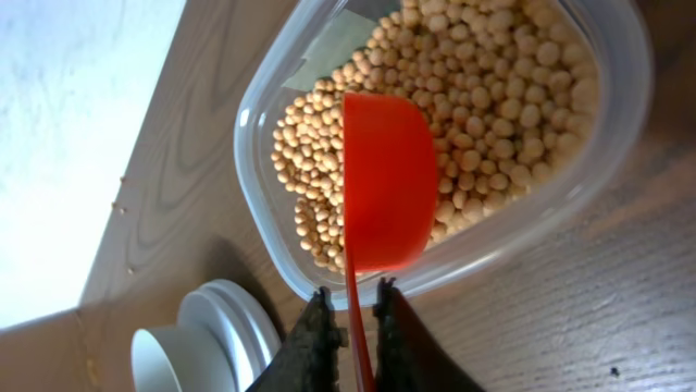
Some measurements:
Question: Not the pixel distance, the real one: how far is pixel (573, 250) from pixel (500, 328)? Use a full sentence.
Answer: Between pixel (573, 250) and pixel (500, 328), the distance is 0.055 m.

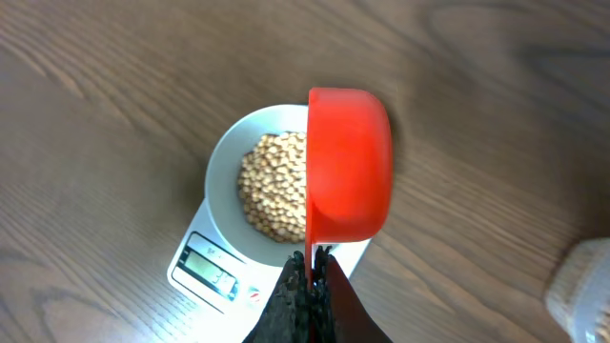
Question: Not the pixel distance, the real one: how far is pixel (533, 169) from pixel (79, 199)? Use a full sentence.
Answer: Between pixel (533, 169) and pixel (79, 199), the distance is 0.462 m.

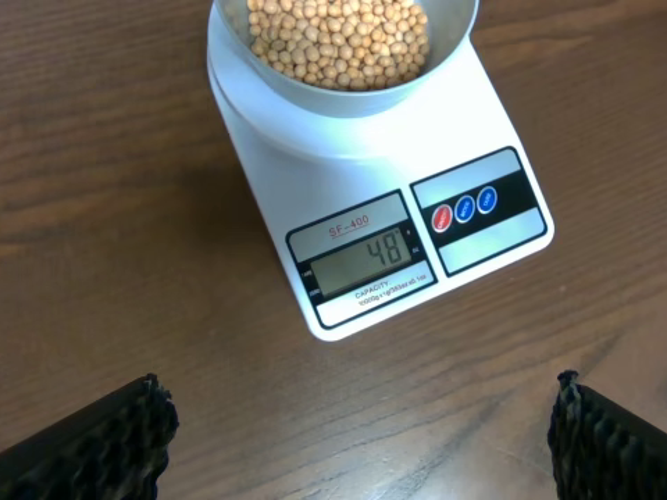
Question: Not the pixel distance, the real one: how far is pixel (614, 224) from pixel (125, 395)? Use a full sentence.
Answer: Between pixel (614, 224) and pixel (125, 395), the distance is 0.287 m.

